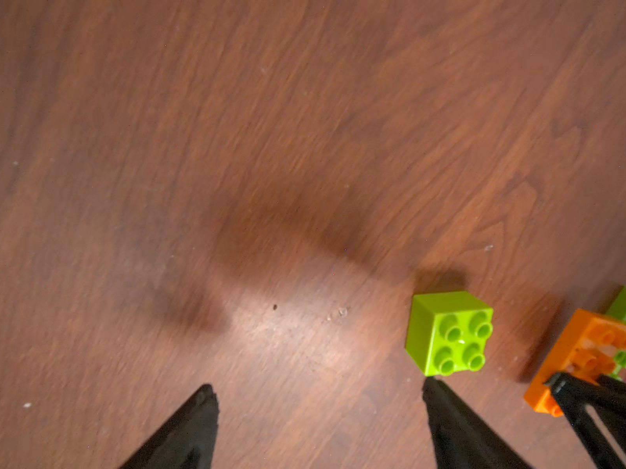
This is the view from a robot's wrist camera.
- Please say if the orange lego block seen at 594,336 is on the left or right of the tool.
- right
- Please estimate how far the orange lego block seen at 594,336 lies ahead of the gripper tips along its pointing axis. Report lengths in meters.
- about 0.052 m
